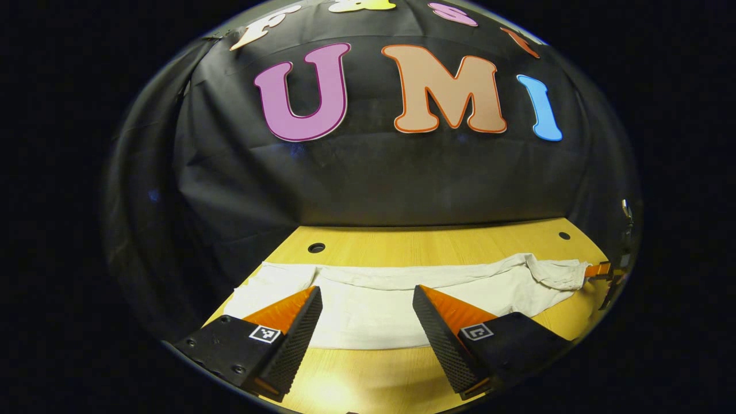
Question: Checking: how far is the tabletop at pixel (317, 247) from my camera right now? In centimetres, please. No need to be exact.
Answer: 51 centimetres

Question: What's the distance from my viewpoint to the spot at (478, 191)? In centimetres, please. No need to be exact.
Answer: 43 centimetres

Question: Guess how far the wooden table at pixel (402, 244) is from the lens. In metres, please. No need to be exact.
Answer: 0.48 metres

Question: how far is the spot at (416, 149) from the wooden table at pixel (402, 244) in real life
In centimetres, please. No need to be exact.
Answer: 28 centimetres

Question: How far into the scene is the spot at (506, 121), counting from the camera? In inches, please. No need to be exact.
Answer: 12 inches

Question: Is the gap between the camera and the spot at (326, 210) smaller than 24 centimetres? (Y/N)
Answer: N

